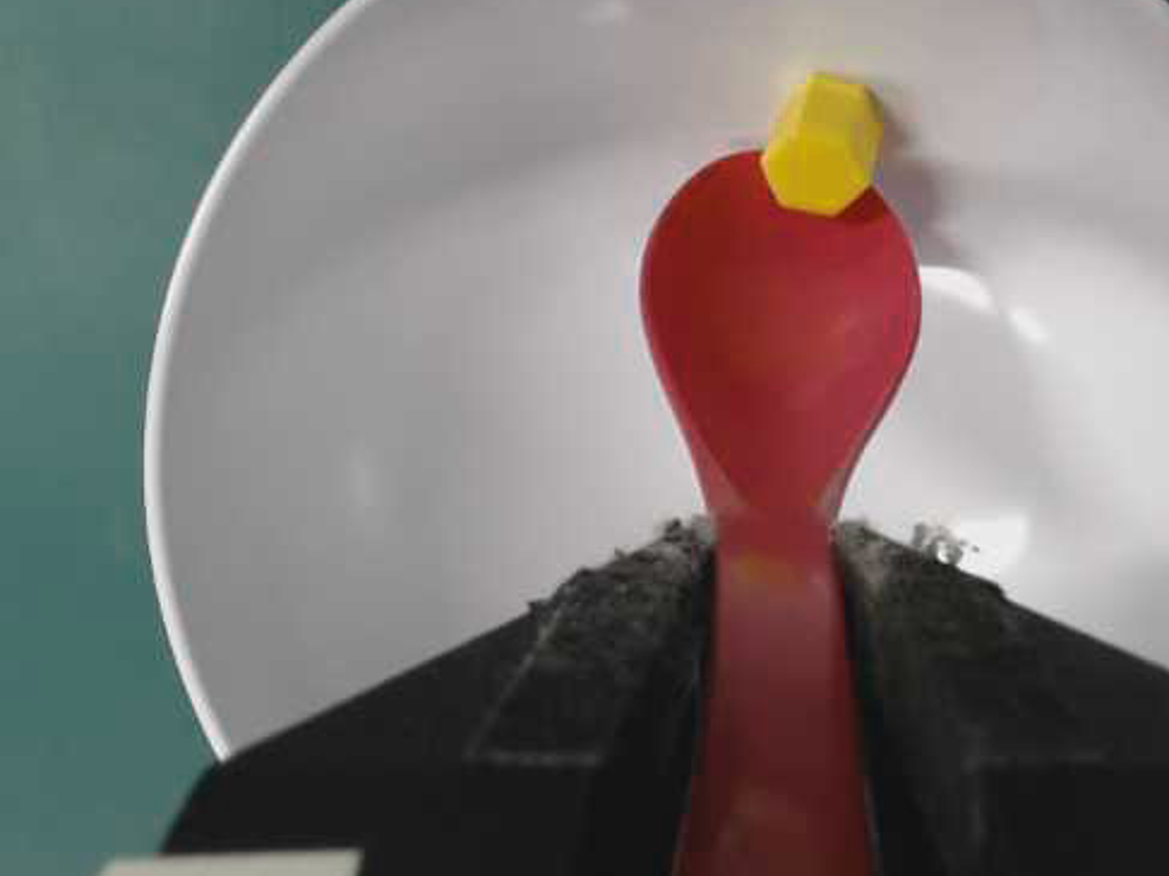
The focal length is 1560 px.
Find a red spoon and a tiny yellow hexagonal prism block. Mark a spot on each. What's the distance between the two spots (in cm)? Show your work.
Red spoon: pixel (781, 313), depth ~ 18.5 cm
Tiny yellow hexagonal prism block: pixel (819, 157), depth ~ 19.9 cm
Difference across the image ~ 2.2 cm
Depth difference = 19.9 - 18.5 = 1.4 cm
Distance = sqrt(difference across the image**2 + depth difference**2) = sqrt(2.2**2 + 1.4**2) = 2.6 cm
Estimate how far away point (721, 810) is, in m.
0.119
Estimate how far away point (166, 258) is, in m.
0.263
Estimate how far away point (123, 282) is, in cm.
26.4
